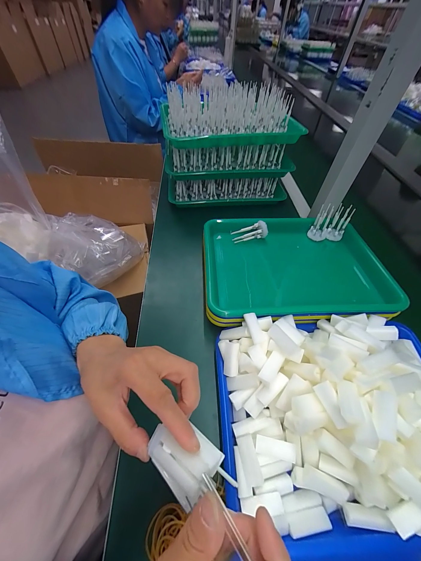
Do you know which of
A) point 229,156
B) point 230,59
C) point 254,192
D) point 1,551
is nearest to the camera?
point 1,551

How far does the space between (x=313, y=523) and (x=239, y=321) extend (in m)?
0.234

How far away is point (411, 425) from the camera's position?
0.219 m

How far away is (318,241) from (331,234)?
0.111ft

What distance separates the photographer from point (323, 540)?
0.219m

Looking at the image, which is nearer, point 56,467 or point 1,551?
point 1,551

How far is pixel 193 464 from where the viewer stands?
0.161 metres

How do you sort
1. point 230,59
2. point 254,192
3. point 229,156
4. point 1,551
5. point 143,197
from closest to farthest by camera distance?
1. point 1,551
2. point 229,156
3. point 254,192
4. point 143,197
5. point 230,59

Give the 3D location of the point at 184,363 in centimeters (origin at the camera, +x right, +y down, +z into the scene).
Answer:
(-2.4, 7.8, 19.9)

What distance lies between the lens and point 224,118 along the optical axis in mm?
564

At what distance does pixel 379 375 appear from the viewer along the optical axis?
24.5 centimetres

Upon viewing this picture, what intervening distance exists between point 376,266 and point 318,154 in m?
1.269

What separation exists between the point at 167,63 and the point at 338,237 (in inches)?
79.04

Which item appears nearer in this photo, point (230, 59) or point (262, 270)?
point (262, 270)

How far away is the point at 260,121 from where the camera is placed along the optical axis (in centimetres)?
52.4

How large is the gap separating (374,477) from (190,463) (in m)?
0.194

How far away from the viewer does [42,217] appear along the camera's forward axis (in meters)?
0.579

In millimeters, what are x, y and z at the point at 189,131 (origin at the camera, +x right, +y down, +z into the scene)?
(-50, -354, 510)

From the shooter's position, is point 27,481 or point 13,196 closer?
point 27,481

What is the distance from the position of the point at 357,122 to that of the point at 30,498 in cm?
67.3

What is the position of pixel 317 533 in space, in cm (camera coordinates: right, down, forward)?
(11.1, 26.5, 22.4)

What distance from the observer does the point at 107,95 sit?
963mm

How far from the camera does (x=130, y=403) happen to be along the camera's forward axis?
0.661 feet
